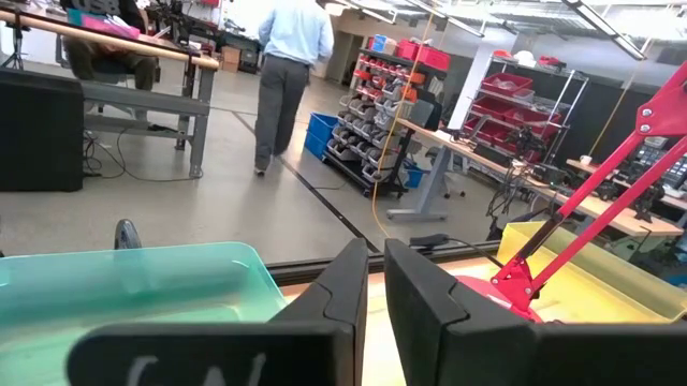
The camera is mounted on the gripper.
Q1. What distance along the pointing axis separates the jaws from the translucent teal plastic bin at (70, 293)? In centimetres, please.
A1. 12.5 centimeters

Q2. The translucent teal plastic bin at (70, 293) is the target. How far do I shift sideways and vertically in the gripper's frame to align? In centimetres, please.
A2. 22.3 centimeters to the left; 10.5 centimeters down

